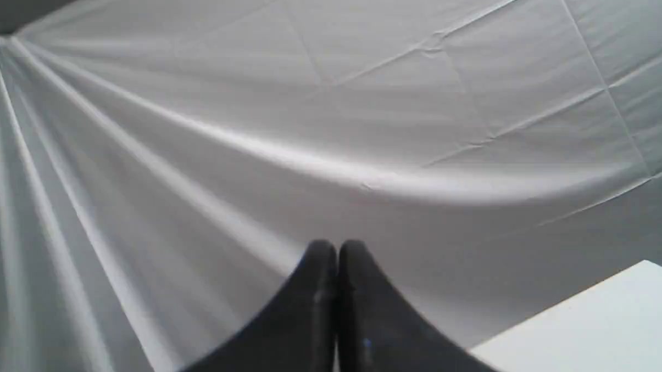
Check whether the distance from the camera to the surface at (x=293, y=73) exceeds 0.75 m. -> Yes.
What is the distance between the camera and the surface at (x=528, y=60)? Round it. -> 1.2 m.
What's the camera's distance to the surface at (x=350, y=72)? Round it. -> 1.3 m.
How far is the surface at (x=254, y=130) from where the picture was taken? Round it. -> 1.4 m.
